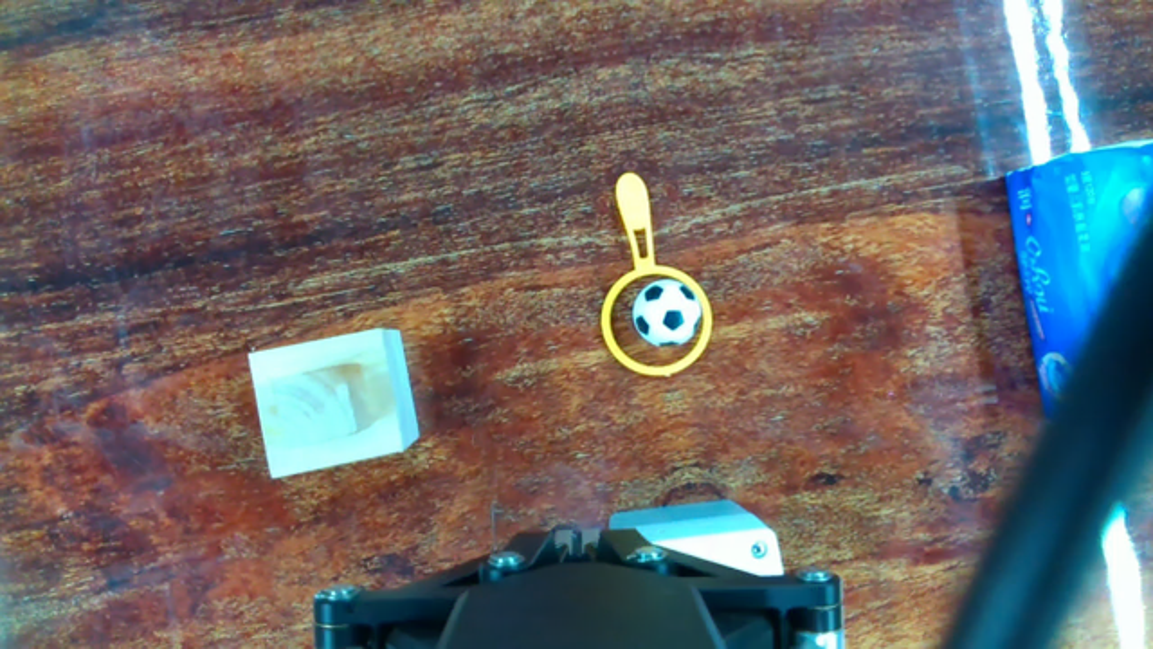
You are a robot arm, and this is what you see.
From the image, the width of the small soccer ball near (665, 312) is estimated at 34 mm.
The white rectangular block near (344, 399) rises 87 mm from the work surface.
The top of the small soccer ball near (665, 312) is 33 mm above the work surface.
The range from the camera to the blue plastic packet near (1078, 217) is 408 mm.
